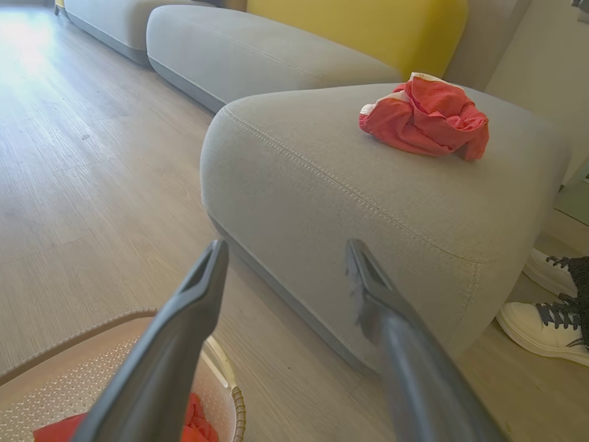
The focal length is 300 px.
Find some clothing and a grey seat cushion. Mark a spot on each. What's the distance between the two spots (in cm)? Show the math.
Clothing: at (427, 120), depth: about 43.0 cm
Grey seat cushion: at (241, 56), depth: about 105.5 cm
Difference in the image plane: about 56.6 cm
Depth difference = 105.5 - 43.0 = 62.5 cm
Straight-line distance = sqrt(difference in the image plane^2 + depth difference^2) = sqrt(56.6^2 + 62.5^2) = 84.3 cm
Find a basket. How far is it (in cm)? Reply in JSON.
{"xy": [48, 390], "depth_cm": 36.2}
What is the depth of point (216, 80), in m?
1.19
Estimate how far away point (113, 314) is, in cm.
55.8
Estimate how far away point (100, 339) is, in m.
0.39
